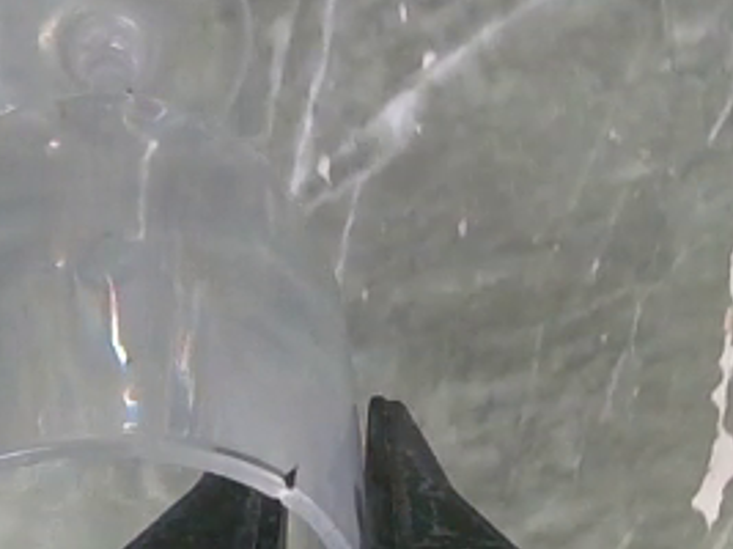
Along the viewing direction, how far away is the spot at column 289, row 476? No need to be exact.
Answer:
About 4 in from the camera.
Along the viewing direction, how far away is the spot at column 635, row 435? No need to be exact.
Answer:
About 15 in from the camera.
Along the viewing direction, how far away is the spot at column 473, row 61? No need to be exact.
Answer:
About 13 in from the camera.
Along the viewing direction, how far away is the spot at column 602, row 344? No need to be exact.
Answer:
About 14 in from the camera.
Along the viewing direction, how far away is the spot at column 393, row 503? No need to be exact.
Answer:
About 4 in from the camera.
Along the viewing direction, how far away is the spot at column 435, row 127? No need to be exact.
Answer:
About 13 in from the camera.
